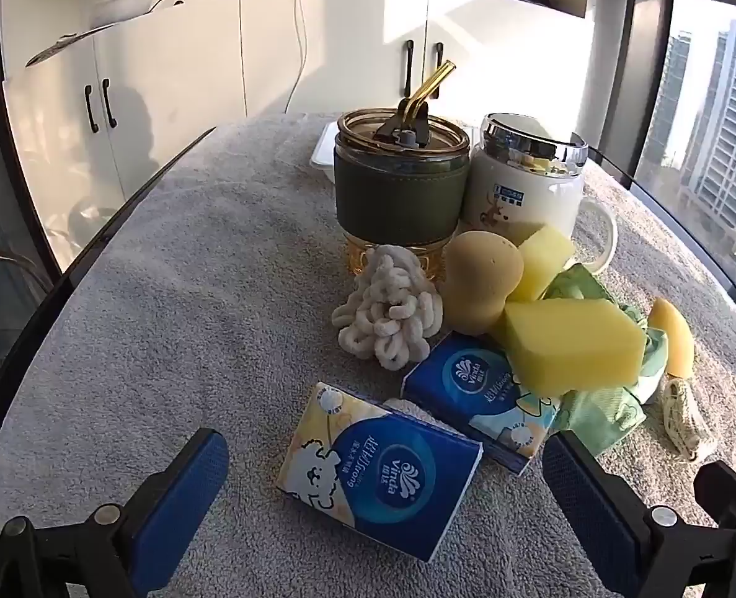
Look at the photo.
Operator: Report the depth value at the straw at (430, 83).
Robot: It's 21.2 centimetres away.
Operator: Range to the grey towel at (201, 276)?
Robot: 28.9 centimetres, roughly.
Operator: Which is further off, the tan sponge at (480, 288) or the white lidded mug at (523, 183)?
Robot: The white lidded mug is more distant.
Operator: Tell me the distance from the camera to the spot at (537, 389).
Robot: Maybe 16.2 centimetres.
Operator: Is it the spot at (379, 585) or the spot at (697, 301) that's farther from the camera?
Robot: Farther: the spot at (697, 301)
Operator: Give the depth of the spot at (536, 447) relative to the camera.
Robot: Depth: 15.4 centimetres.
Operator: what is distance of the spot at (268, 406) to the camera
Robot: That's 20.0 centimetres.
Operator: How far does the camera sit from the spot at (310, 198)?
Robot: 38.6 centimetres, roughly.
